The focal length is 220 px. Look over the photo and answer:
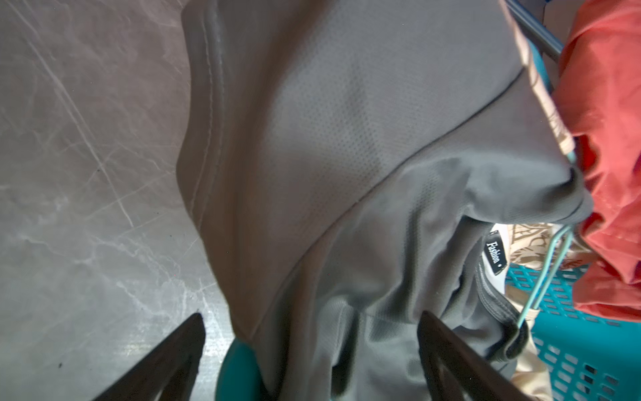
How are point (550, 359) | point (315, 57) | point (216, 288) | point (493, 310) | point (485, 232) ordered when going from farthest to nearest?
point (550, 359) → point (493, 310) → point (216, 288) → point (485, 232) → point (315, 57)

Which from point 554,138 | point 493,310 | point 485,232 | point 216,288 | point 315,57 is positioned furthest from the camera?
point 493,310

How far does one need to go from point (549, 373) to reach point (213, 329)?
1.052ft

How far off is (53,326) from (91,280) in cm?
3.1

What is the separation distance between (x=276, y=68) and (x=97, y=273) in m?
0.175

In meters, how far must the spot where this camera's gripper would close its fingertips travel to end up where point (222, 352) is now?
0.122

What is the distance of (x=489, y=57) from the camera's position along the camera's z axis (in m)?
0.082

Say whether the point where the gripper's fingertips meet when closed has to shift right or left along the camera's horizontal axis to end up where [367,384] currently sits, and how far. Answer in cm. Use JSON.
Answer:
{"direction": "right", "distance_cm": 3.3}

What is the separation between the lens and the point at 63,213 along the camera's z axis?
0.465ft

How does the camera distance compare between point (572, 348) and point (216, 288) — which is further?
point (572, 348)

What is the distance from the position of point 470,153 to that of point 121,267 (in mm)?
213

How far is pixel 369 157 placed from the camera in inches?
2.82

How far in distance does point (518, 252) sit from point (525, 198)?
0.133 m

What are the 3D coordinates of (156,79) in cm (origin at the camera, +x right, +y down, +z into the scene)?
(-11.3, -7.9, 16.1)

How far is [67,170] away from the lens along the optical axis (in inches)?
5.62

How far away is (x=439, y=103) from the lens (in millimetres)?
79

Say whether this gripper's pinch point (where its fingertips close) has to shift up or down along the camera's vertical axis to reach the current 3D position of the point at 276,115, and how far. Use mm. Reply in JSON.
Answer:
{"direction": "up", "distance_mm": 73}

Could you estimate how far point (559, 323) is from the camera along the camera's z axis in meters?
0.233

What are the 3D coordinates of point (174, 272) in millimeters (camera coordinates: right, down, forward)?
(-101, 52, 163)

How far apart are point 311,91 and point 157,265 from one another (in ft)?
0.534

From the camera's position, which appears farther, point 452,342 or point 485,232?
point 485,232

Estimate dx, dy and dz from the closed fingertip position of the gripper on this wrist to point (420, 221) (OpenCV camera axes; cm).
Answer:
(4.7, -4.0, 0.4)

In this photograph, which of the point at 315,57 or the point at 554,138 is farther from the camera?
the point at 554,138

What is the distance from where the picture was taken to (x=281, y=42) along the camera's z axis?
2.60 inches

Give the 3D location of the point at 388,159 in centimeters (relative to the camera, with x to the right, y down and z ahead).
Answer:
(2.5, -1.2, 7.4)

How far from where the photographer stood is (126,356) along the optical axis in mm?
152

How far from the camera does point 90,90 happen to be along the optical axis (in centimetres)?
14.8
